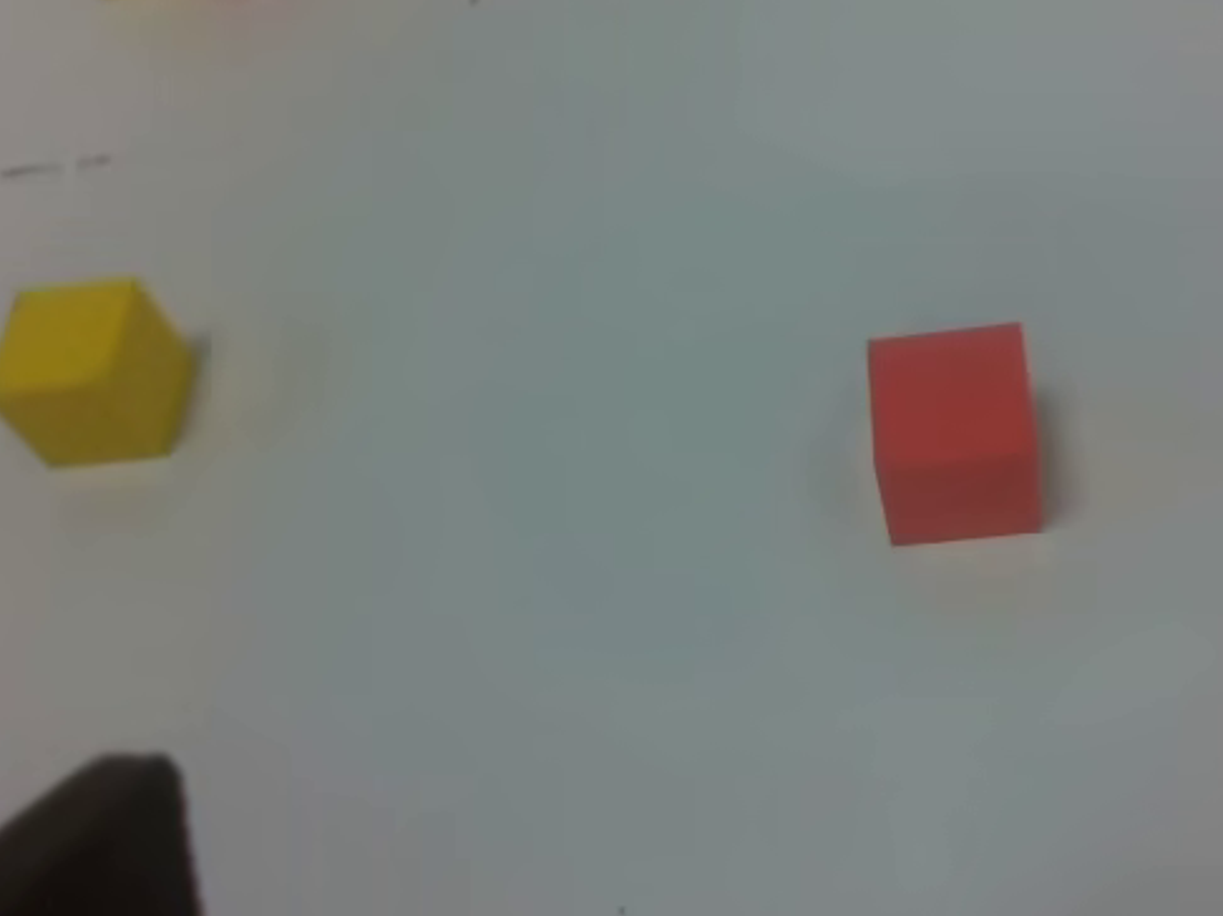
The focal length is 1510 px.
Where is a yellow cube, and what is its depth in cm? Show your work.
Location: (94, 376)
Edge pixels: (79, 282), (101, 464)
Apparent size = √((101 − 79)² + (464 − 282)²) = 183 px
True size ≈ 5.0 cm
Distance = focal length × true size / apparent size = 1510 × 5.0 / 183 = 41.3 cm
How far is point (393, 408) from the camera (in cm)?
41.6
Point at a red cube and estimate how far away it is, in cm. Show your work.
Location: (952, 431)
Edge pixels: (944, 332), (966, 540)
Apparent size = √((966 − 944)² + (540 − 332)²) = 209 px
True size ≈ 5.0 cm
Distance = focal length × true size / apparent size = 1510 × 5.0 / 209 = 36.1 cm
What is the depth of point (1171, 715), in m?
0.329
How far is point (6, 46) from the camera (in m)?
0.549
